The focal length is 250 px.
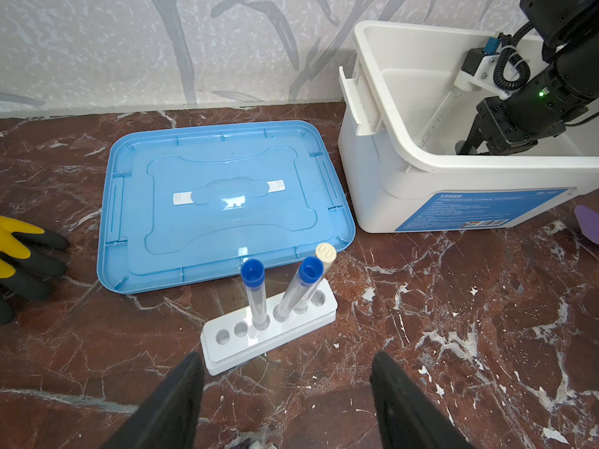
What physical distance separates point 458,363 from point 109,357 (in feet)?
1.331

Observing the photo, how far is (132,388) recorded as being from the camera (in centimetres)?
25.4

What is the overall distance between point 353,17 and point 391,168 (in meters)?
0.333

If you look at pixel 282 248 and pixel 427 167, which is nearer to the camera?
pixel 427 167

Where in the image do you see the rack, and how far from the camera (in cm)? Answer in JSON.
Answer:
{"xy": [267, 338], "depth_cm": 25.3}

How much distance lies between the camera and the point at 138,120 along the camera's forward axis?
1.392ft

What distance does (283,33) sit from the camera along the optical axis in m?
0.436

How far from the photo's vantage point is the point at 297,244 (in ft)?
1.164

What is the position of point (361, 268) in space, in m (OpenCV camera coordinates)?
(0.086, 0.058, 0.360)

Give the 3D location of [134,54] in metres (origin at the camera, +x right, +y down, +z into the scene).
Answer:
(-0.271, -0.260, 0.398)

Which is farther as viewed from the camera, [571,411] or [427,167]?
[571,411]

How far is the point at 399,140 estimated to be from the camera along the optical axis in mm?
233

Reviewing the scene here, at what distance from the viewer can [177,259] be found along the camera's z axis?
0.318 meters

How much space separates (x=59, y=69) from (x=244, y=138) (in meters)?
0.308

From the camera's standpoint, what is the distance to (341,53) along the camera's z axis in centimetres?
49.2

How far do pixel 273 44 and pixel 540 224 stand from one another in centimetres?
55.0

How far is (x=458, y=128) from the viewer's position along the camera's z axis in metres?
0.491

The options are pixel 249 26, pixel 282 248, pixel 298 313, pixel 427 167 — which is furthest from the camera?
pixel 249 26
